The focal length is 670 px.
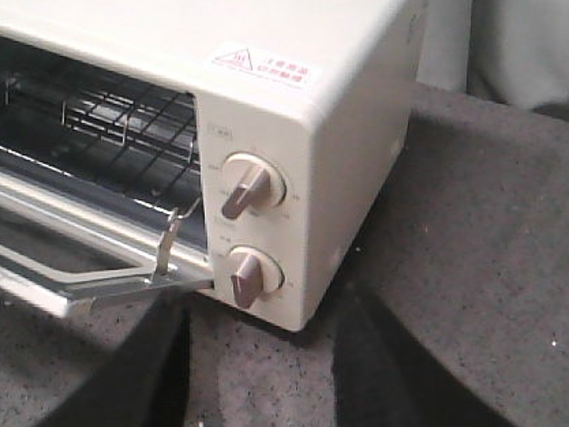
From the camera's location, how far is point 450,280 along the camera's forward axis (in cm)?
50.0

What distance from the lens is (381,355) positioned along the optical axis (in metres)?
0.09

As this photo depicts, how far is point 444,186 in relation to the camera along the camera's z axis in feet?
1.86

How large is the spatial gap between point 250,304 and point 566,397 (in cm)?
20.8

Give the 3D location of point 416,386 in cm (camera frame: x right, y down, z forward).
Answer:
(1.5, 2.0, 8.1)

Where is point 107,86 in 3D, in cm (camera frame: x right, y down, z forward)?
(-15.4, -11.0, 57.2)

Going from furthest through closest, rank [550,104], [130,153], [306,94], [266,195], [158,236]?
[550,104], [130,153], [158,236], [266,195], [306,94]

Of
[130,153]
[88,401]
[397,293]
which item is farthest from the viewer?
[130,153]

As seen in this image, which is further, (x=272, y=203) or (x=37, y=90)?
(x=37, y=90)

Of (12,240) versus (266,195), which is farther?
(12,240)

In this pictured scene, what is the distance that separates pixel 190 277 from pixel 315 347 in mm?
97

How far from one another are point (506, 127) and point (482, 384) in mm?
267

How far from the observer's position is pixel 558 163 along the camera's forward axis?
0.59 meters

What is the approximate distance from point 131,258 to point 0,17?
0.583 ft

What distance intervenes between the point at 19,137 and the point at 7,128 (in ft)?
0.05

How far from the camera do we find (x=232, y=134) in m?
0.33

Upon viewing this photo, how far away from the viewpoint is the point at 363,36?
1.182ft

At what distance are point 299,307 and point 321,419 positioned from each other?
0.07 meters

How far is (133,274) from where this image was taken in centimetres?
40.0

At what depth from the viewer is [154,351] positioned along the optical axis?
9.1 cm

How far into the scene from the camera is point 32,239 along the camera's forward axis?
1.670 ft

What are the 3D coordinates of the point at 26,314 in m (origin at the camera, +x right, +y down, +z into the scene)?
(-0.177, 0.069, 0.466)

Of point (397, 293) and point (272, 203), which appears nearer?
point (272, 203)
